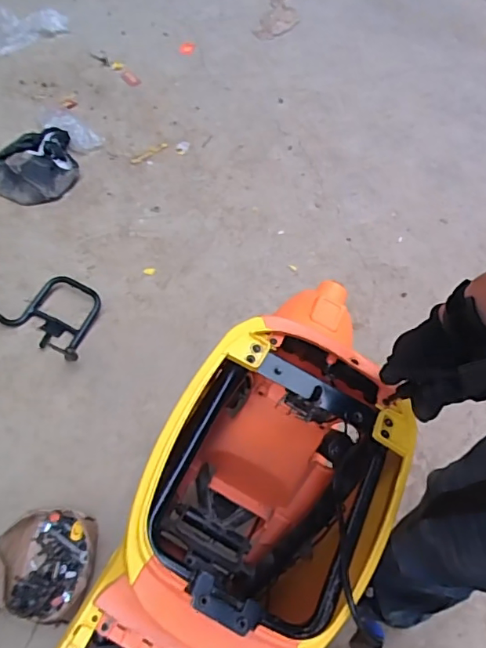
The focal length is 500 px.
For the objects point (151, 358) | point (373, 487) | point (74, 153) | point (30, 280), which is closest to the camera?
point (373, 487)

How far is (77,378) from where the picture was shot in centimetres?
123.2

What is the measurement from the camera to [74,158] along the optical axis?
162.9 centimetres

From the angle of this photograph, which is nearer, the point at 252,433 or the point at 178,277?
the point at 252,433

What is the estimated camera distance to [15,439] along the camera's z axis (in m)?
1.155

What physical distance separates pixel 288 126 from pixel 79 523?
143.5cm

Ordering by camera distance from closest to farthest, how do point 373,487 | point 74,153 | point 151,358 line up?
point 373,487, point 151,358, point 74,153

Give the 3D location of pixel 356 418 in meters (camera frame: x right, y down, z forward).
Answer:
(0.135, 0.113, 0.592)

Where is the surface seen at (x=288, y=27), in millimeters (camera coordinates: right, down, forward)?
(198, -1284, 2128)

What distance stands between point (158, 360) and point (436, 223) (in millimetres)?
979

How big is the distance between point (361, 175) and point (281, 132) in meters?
0.335

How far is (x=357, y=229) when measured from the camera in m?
1.511

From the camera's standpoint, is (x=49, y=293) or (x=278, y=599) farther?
(x=49, y=293)

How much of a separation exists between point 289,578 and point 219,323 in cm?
71.3

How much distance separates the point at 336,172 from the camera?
166.1 cm

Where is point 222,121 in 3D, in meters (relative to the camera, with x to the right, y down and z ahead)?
(-0.076, -0.742, 1.802)

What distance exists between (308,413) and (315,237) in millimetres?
959

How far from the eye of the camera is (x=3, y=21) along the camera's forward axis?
201.6cm

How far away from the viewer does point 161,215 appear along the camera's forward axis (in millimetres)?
1531

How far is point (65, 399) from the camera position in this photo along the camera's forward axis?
1.209 metres

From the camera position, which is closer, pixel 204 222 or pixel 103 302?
pixel 103 302

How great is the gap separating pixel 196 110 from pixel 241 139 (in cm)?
25.0

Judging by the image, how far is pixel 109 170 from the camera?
64.14 inches
